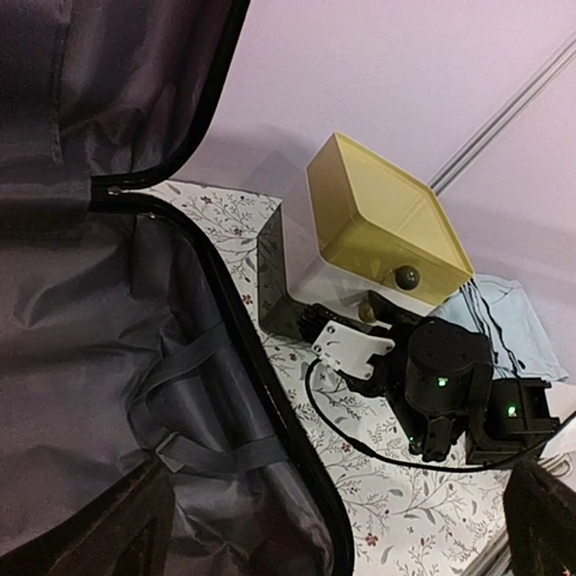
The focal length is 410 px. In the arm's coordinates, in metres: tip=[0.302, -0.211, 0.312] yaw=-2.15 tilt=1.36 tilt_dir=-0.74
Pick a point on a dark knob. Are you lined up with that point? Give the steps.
Dark knob: at (407, 275)
Going straight down, the gripper lands at: (126, 564)
Offset right in the image ~ 0.180 m
Offset up in the image ~ 0.321 m
Image right, in the arm's axes = (cos(yaw), sin(yaw)) = (cos(-2.15), sin(-2.15)) = (-0.547, -0.837)
Image up, in the arm's axes = (-sin(yaw), cos(yaw)) = (0.837, -0.547)
Move = offset right * image right + offset up * image up = 0.180 * (-0.547, -0.837) + 0.321 * (0.837, -0.547) = (0.170, -0.326) m
Goal = tip + move = (0.302, -0.211) + (0.170, -0.326) = (0.472, -0.537) m
Distance to move = sqrt(0.170**2 + (-0.326)**2) = 0.368 m
Lined up (within 0.02 m)? 0.368 >= 0.02, so no
